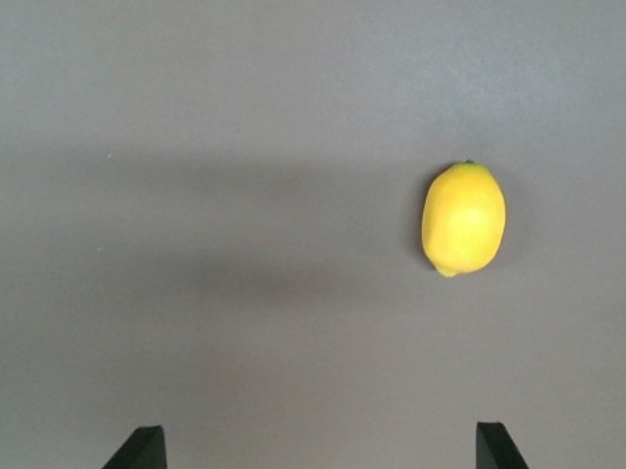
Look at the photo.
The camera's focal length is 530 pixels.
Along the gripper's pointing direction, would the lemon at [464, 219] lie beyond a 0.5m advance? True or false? False
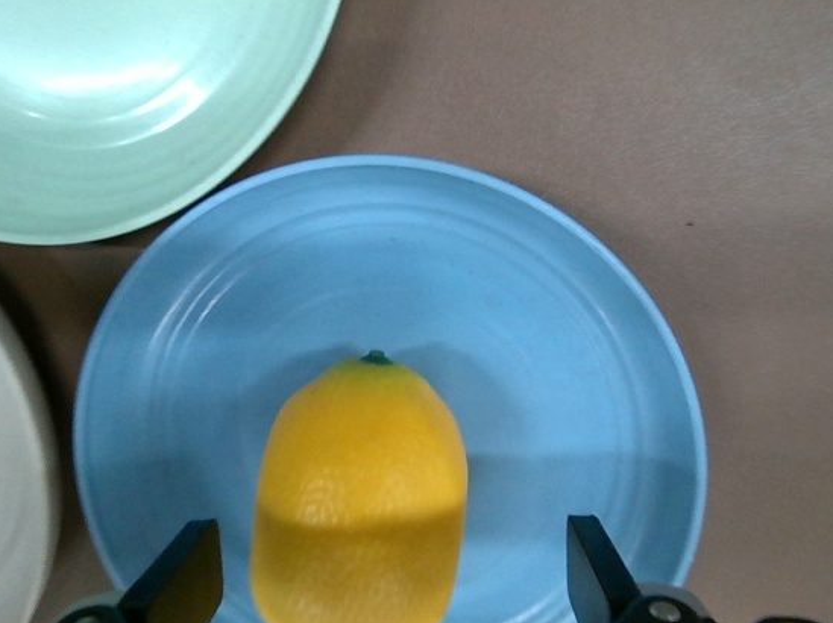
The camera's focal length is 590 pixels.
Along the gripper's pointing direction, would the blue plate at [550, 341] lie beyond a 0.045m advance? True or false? False
